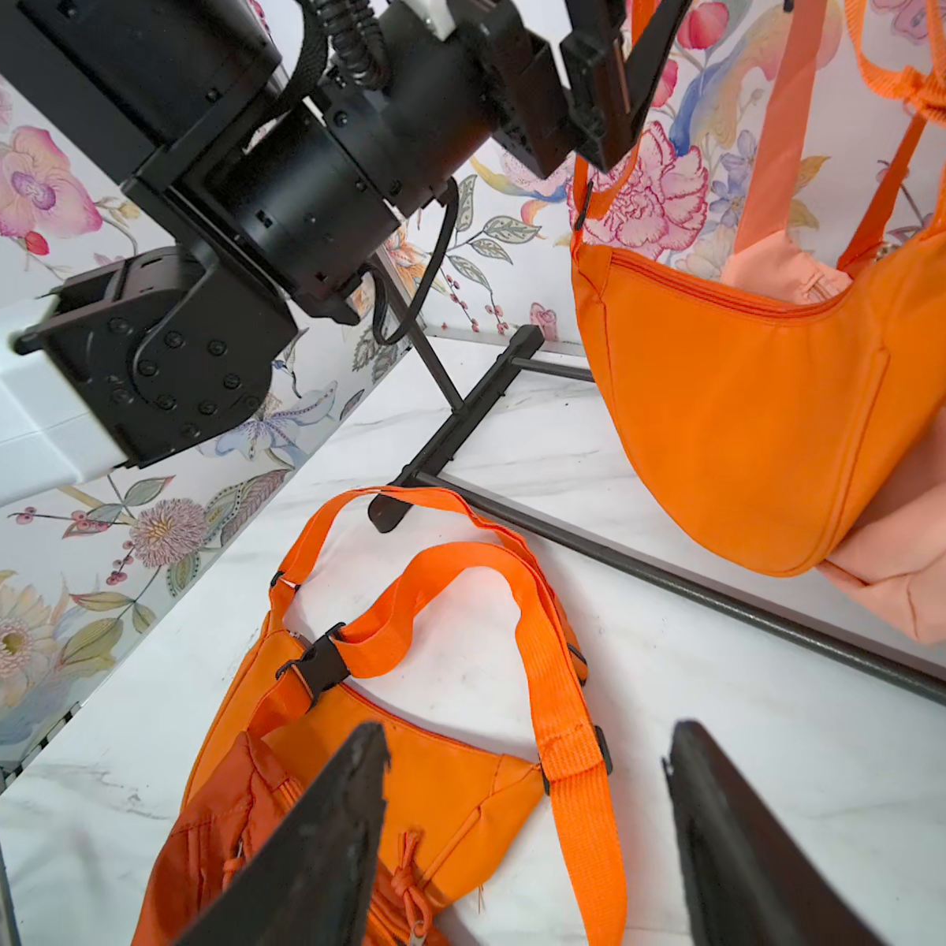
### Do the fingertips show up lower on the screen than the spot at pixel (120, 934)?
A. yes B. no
B

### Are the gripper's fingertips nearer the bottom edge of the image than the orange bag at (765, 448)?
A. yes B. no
A

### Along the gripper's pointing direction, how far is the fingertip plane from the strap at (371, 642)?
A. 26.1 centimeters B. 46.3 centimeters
A

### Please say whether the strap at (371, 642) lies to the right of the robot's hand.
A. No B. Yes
A

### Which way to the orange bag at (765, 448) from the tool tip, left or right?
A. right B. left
A

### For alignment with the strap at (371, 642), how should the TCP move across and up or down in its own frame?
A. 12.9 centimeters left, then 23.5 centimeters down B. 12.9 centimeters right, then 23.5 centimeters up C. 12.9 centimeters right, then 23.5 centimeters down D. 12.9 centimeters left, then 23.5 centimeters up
A

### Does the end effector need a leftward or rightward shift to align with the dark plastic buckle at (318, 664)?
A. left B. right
A

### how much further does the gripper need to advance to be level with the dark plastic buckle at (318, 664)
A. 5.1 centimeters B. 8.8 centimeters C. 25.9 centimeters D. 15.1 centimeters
C

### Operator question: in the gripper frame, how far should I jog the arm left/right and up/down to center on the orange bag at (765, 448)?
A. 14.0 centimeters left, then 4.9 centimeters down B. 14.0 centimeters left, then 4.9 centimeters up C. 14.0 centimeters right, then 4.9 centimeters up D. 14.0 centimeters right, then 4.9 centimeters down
D

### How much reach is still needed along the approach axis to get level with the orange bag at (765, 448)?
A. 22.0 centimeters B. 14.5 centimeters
A

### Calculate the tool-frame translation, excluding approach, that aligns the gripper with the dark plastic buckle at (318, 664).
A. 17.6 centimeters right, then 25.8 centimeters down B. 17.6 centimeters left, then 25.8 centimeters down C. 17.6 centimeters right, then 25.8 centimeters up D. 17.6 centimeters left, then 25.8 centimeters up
B

